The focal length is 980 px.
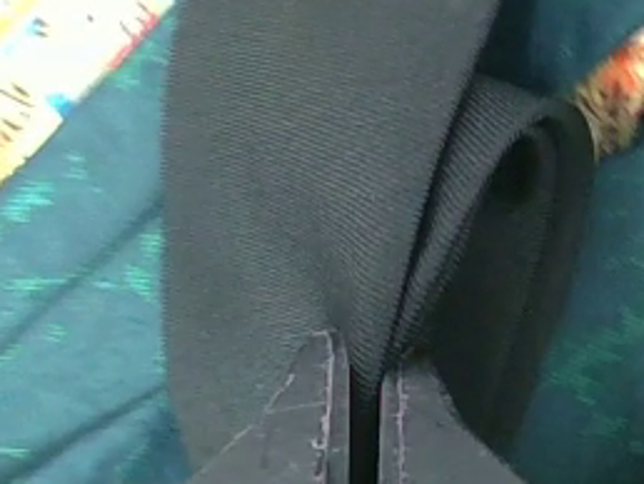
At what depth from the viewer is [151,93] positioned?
179 millimetres

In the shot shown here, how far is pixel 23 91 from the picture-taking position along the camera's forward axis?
0.645ft

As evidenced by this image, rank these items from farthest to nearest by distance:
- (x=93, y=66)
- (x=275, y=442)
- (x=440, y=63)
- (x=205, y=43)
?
(x=93, y=66) → (x=205, y=43) → (x=440, y=63) → (x=275, y=442)

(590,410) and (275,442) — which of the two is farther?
(590,410)

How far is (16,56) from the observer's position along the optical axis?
0.195 metres

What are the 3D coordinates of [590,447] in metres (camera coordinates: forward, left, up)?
(0.155, -0.043, -0.033)

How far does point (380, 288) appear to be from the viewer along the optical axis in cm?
12.5

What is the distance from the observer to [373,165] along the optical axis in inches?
5.03

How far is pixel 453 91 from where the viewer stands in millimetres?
127

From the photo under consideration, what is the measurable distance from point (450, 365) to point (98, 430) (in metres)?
0.065

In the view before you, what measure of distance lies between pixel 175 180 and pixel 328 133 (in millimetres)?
30

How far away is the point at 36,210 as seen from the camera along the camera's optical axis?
18.1 centimetres

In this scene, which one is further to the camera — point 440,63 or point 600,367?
point 600,367

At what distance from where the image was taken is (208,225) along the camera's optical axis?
14.6cm

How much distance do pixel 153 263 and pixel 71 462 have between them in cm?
3.7

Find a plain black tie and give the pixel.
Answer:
[340,98]

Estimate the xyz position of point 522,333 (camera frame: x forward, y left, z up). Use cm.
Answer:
(14.7, -3.1, -1.4)
